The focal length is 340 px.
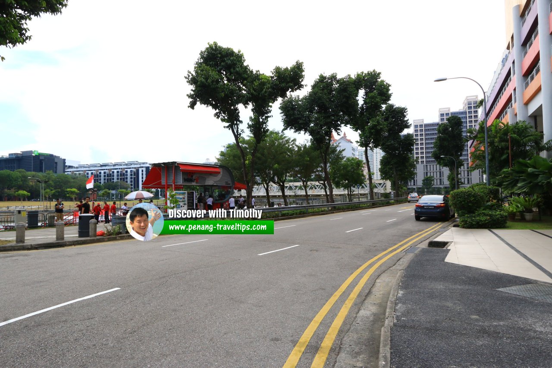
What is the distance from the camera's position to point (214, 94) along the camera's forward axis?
950 inches

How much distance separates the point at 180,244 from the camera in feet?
40.2

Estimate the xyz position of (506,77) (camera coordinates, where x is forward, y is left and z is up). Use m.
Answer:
(37.19, -25.11, 11.58)

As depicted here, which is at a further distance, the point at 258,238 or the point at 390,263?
the point at 258,238

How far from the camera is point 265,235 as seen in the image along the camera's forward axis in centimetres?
1491

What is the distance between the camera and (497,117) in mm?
45781

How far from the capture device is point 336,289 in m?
6.45

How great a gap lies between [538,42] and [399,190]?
50.4 m

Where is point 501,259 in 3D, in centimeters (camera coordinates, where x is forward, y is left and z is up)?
(875, -578, -193)

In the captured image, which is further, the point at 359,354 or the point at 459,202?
the point at 459,202

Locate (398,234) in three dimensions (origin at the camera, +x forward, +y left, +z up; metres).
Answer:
(15.44, -5.54, -2.26)

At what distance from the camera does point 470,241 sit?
39.3 ft

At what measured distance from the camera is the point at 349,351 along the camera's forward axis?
395 cm

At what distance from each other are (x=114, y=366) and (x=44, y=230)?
19988 mm

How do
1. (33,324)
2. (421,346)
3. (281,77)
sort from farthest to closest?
(281,77) → (33,324) → (421,346)

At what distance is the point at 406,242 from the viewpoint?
42.5 ft

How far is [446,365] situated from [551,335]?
1668 millimetres

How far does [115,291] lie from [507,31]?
44226mm

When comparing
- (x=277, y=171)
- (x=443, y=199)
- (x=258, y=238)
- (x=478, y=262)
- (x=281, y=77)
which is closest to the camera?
(x=478, y=262)

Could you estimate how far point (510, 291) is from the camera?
19.4 ft

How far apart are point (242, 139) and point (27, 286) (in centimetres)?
3503

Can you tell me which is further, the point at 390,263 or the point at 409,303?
the point at 390,263

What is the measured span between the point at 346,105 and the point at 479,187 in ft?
61.8
